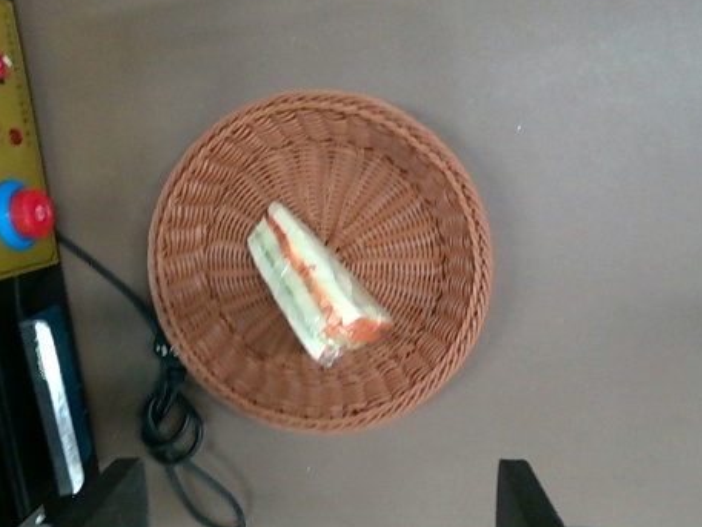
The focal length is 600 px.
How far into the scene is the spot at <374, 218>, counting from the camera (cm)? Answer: 53.7
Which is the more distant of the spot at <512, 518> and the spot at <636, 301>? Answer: spot at <636, 301>
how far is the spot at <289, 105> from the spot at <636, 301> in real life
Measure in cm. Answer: 35.9
